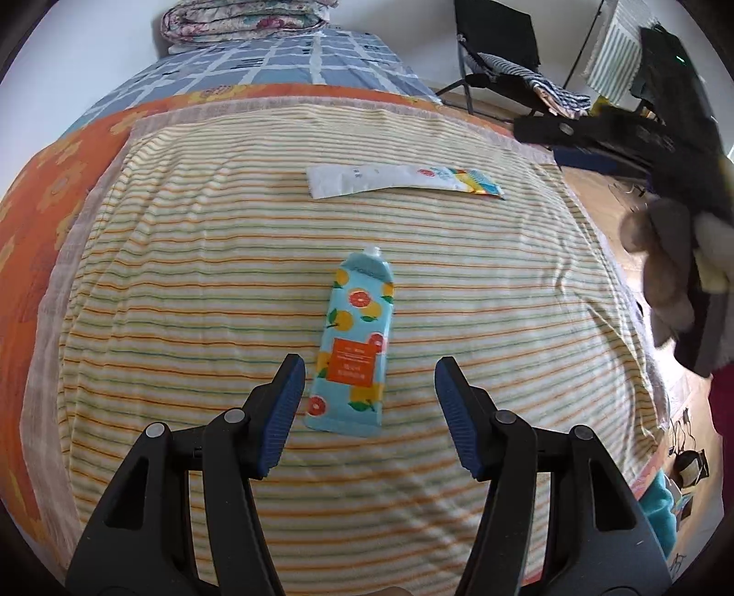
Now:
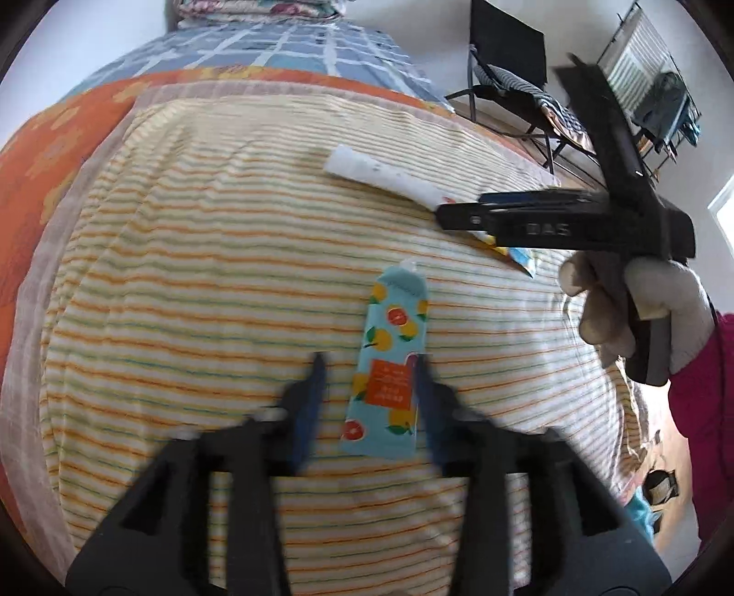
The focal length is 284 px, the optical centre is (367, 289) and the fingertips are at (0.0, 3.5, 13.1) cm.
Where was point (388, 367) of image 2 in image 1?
[350, 346]
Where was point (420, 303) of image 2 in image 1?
[385, 286]
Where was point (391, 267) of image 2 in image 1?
[353, 254]
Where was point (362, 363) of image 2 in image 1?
[324, 343]
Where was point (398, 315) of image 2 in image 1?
[361, 297]
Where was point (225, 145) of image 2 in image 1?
[210, 163]
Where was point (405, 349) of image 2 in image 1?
[367, 329]
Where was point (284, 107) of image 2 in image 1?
[264, 120]
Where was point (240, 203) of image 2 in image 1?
[222, 213]
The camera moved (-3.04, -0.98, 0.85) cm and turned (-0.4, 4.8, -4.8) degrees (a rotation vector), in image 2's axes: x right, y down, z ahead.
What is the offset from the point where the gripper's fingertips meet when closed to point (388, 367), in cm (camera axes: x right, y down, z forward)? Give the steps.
Same point in image 1: (350, 346)
Lens distortion: small
Corrected for the turn = (350, 346) rotated by (0.4, -4.8, 4.8) degrees = (321, 342)
Shift in x = 321 − 388 = -67 px
Pixels from centre = 321 − 367 = -46 px
Depth = (focal length × move right − pixels from centre × move ahead) ÷ shift = (284 × (-3.04) − (-46) × 0.85) ÷ (-67) = (-863.36 − (-39.1)) ÷ (-67) = -824.26 ÷ (-67) = 12.3 cm
Right of the camera = (x − centre x) × depth ÷ focal length = (388 − 367) × 12.3 ÷ 284 = 0.9 cm
Down from the camera = (y − centre y) × depth ÷ focal length = (367 − 289) × 12.3 ÷ 284 = 3.4 cm
Offset = (right, down, depth) − fingertips = (0.9, 3.4, 12.3) − (0.0, 3.5, 13.1) = (0.9, -0.1, -0.8) cm
Would closing now pinch that exact spot? yes
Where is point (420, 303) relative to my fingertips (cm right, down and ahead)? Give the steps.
Same point in image 1: (385, 286)
Lens distortion: small
Corrected for the turn = (385, 286) rotated by (0.4, -4.8, 4.8) degrees = (361, 285)
Shift in x = 361 − 420 = -59 px
Pixels from centre = 361 − 367 = -6 px
Depth = (focal length × move right − pixels from centre × move ahead) ÷ shift = (284 × (-3.04) − (-6) × 0.85) ÷ (-59) = (-863.36 − (-5.1)) ÷ (-59) = -858.26 ÷ (-59) = 14.5 cm
Right of the camera = (x − centre x) × depth ÷ focal length = (420 − 367) × 14.5 ÷ 284 = 2.7 cm
Down from the camera = (y − centre y) × depth ÷ focal length = (303 − 289) × 14.5 ÷ 284 = 0.7 cm
Offset = (right, down, depth) − fingertips = (2.7, 0.7, 14.5) − (0.0, 3.5, 13.1) = (2.7, -2.8, 1.4) cm
Would closing now pinch that exact spot? no
